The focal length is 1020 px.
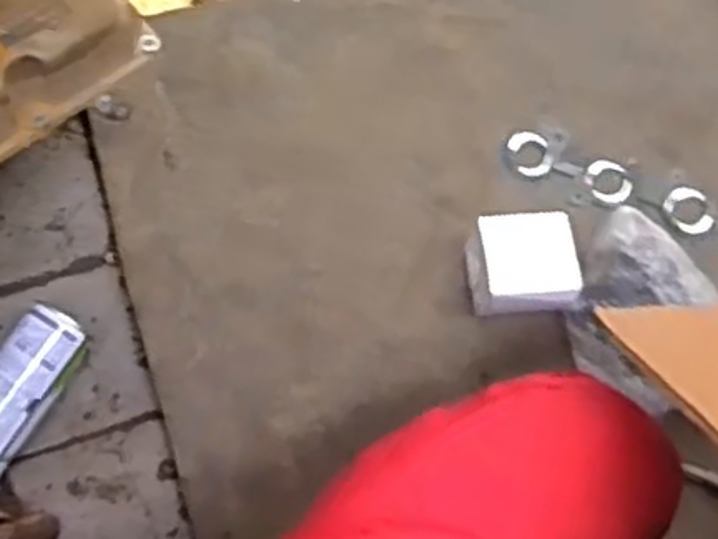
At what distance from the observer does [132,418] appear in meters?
0.91

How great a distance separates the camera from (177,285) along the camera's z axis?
3.034ft

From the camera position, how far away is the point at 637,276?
0.91 metres

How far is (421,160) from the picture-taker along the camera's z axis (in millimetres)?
990

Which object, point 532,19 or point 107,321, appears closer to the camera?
point 107,321

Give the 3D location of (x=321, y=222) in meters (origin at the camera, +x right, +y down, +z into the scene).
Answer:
(-0.035, -0.044, 0.955)

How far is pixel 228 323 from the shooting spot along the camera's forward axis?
0.92 metres

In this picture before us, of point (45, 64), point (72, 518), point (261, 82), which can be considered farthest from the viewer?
point (261, 82)

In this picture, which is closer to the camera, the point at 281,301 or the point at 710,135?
the point at 281,301

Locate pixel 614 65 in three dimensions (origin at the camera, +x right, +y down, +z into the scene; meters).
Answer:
(0.249, -0.201, 1.032)

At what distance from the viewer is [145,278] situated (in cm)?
92.8

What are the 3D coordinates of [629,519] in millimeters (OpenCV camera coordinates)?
(155, 144, 633)

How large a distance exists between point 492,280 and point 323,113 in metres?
0.23

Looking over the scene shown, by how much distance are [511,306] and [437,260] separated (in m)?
0.10

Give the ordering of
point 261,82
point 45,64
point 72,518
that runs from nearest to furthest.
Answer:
point 45,64, point 72,518, point 261,82

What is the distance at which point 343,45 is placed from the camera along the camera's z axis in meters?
1.01

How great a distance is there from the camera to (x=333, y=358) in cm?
92.1

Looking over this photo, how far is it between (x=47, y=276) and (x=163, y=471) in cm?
21.2

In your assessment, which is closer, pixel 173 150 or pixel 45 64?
pixel 45 64

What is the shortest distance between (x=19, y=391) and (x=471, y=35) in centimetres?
55.8

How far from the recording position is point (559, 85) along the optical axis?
1.02 metres

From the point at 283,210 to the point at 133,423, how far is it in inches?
9.26

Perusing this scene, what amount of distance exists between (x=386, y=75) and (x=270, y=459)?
0.39 metres
